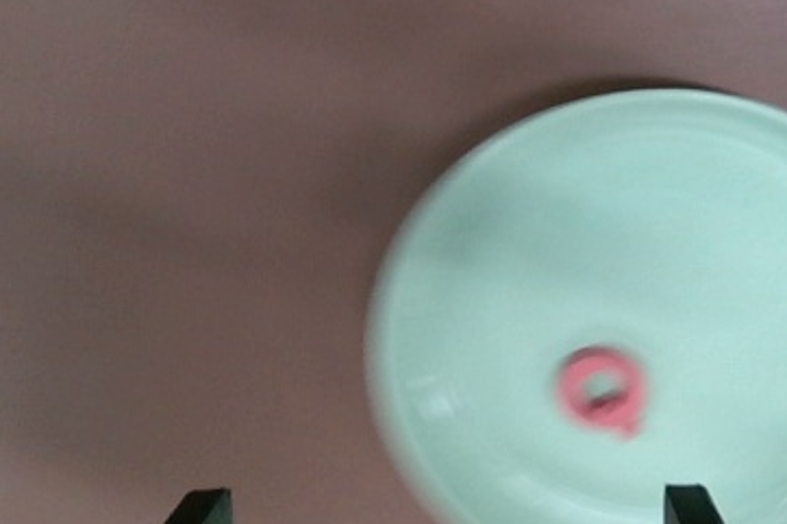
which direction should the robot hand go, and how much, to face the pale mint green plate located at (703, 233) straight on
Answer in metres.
0.083 m right / 0.033 m up.
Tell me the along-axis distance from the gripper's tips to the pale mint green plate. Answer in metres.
0.139 m.
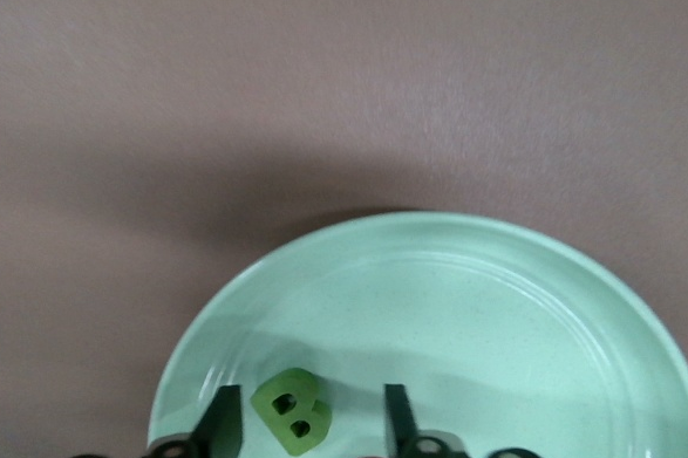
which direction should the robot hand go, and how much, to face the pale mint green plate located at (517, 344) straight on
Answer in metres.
0.078 m right / 0.019 m up.
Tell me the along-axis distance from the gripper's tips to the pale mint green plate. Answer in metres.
0.010 m.
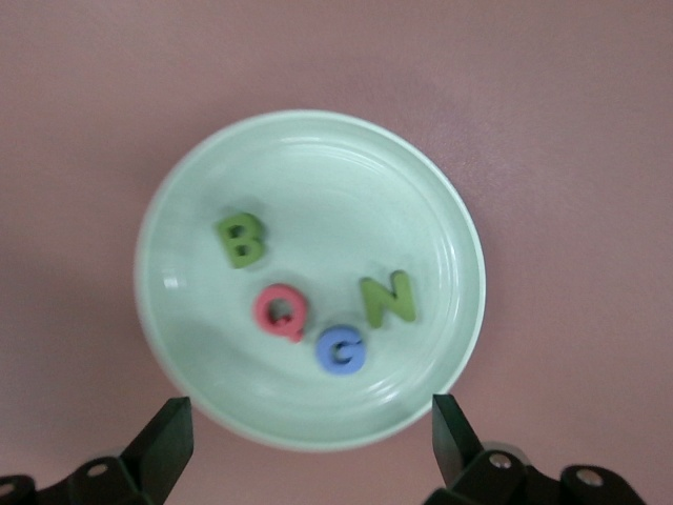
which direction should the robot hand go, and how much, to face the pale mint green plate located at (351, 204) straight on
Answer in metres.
0.019 m right / 0.079 m up.
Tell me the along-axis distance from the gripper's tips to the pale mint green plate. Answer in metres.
0.085 m.
